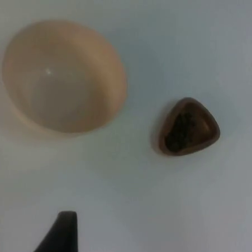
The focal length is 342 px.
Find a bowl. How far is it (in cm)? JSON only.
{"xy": [64, 76], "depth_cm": 46.8}
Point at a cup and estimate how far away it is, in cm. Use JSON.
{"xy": [188, 126], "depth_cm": 47.7}
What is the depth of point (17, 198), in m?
0.394
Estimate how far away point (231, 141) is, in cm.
50.6
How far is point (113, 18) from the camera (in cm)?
52.9
